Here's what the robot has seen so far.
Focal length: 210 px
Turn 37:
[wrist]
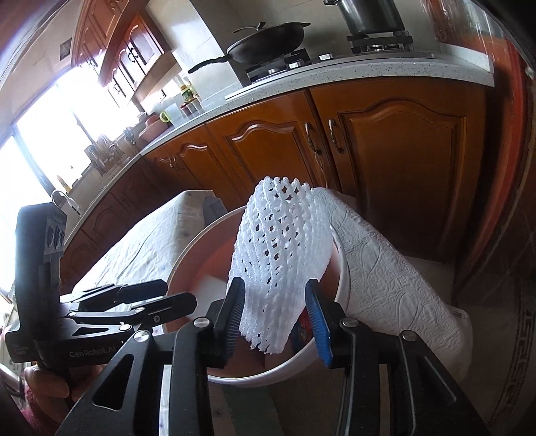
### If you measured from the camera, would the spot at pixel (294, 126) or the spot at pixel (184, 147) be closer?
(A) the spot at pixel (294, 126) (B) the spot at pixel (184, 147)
(A) the spot at pixel (294, 126)

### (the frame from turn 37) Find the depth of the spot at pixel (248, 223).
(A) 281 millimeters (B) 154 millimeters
(B) 154 millimeters

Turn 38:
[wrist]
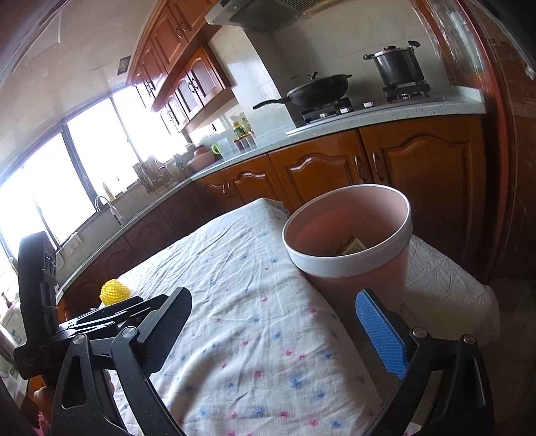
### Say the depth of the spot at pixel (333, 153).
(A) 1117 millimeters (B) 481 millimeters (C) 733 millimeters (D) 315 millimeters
(C) 733 millimeters

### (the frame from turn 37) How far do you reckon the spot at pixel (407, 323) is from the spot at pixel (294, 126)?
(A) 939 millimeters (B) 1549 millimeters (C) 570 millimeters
(C) 570 millimeters

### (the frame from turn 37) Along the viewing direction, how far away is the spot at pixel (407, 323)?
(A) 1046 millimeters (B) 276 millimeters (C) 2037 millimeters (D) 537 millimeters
(B) 276 millimeters

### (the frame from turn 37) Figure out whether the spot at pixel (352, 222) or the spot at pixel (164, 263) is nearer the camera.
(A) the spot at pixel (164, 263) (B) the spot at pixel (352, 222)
(A) the spot at pixel (164, 263)

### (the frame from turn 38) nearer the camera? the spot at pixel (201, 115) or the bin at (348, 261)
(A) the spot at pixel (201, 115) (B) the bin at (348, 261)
(B) the bin at (348, 261)

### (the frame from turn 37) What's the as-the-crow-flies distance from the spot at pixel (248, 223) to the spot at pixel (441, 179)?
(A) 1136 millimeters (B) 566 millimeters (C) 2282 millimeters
(B) 566 millimeters

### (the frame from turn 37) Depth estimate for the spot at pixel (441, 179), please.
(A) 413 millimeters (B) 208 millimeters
(A) 413 millimeters

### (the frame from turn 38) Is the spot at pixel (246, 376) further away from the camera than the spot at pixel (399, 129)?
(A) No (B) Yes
(A) No

